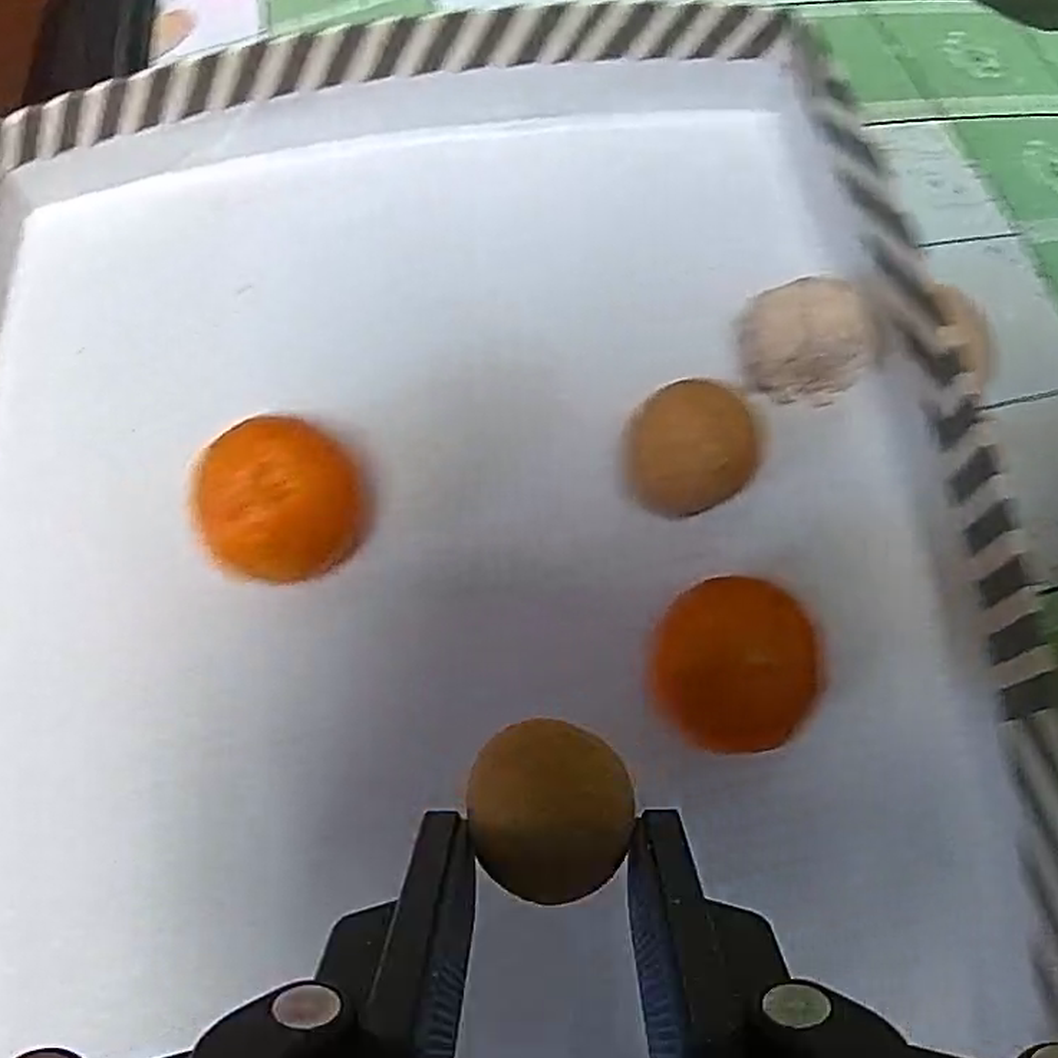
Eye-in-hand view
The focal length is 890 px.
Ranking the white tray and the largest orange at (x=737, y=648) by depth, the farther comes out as the white tray.
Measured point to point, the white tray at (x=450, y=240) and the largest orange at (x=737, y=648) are 12.3 cm apart.
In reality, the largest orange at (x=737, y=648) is 3.1 cm wide.
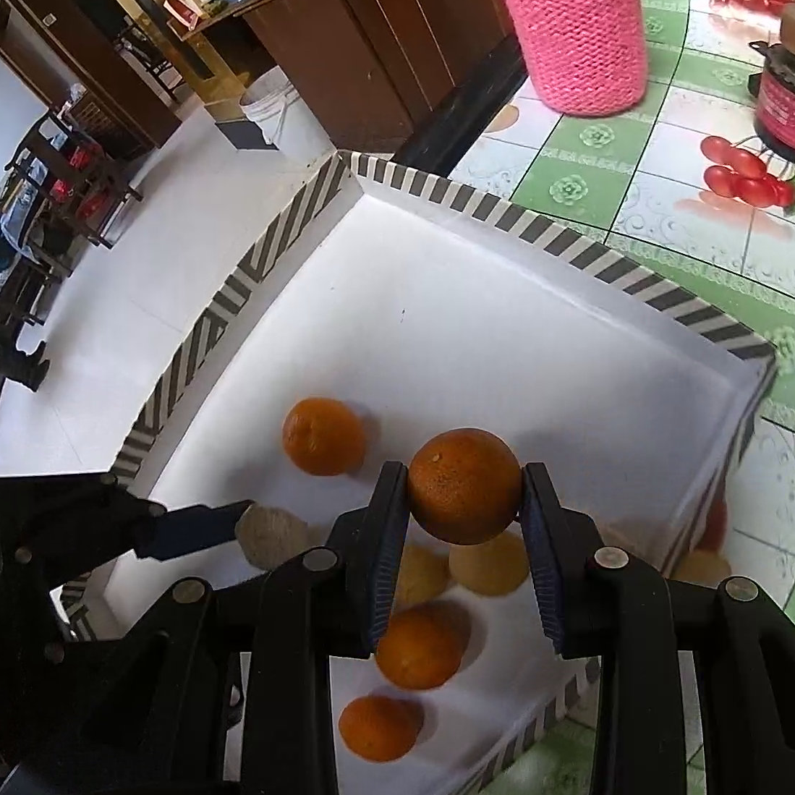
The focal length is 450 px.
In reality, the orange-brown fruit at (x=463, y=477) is 2.8 cm wide.
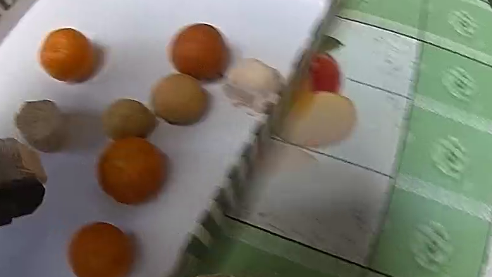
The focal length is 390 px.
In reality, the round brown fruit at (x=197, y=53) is 3.1 cm wide.
